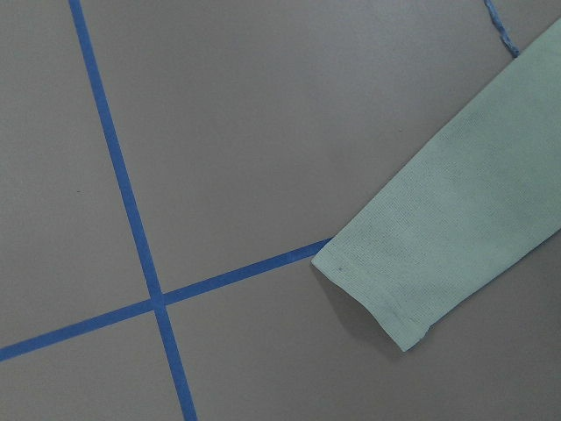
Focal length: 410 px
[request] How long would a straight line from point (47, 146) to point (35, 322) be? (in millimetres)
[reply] Best guess: 151 mm.
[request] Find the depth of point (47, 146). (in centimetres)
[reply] Point (47, 146) sits about 36.0 cm away.
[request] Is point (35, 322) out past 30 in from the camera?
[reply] no
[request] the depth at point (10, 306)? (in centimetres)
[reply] I'd say 33.3 cm.
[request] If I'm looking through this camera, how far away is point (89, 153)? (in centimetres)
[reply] Looks like 36.1 cm.
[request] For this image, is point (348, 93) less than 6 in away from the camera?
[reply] no
